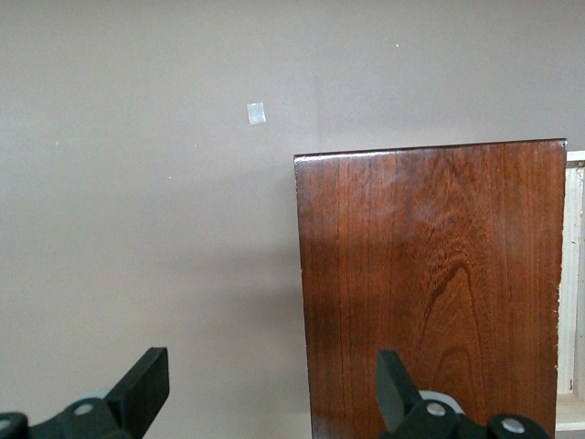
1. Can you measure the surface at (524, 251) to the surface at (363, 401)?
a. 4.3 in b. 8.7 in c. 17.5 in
b
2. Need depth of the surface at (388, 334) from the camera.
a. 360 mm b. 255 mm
a
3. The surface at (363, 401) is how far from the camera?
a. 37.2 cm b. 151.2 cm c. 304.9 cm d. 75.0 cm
a
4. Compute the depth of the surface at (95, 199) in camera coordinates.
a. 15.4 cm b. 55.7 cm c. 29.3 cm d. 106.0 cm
b
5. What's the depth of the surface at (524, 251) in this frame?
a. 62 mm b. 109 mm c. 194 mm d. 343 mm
d
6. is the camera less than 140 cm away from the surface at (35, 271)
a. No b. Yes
b
